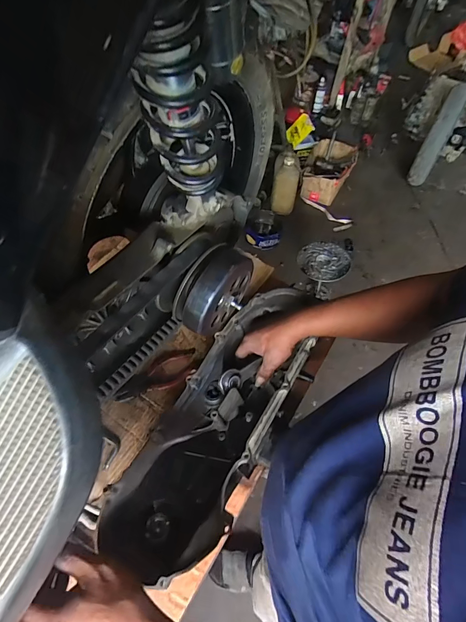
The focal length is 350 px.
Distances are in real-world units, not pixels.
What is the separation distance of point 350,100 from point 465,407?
272.7cm

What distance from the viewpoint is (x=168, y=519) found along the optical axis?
48.4 centimetres

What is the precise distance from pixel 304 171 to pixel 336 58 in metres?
1.155

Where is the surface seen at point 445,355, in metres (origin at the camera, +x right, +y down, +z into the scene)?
(0.155, 0.032, 0.253)

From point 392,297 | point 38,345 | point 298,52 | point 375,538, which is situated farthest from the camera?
point 298,52

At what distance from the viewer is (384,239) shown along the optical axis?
1794 millimetres

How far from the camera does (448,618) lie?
17.2cm

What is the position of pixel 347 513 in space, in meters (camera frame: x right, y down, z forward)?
(0.091, 0.161, 0.276)

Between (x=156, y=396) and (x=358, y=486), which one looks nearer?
(x=358, y=486)

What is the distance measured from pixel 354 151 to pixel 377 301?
1807mm

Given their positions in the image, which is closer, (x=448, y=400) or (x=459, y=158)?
(x=448, y=400)

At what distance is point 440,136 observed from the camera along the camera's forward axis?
5.510 ft

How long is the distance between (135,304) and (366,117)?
271.9 centimetres

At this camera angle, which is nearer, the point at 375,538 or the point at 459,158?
the point at 375,538

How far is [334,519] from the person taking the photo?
0.941 feet

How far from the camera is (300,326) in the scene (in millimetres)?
542

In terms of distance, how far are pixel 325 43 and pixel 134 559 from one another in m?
2.780

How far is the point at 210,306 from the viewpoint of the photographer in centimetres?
40.1

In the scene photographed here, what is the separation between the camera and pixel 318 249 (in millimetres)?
1447

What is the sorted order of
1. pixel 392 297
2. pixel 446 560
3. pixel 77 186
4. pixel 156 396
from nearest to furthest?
pixel 446 560
pixel 77 186
pixel 392 297
pixel 156 396

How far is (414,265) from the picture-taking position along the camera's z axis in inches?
70.78

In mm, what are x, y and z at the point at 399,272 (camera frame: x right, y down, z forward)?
(851, -194, 1771)
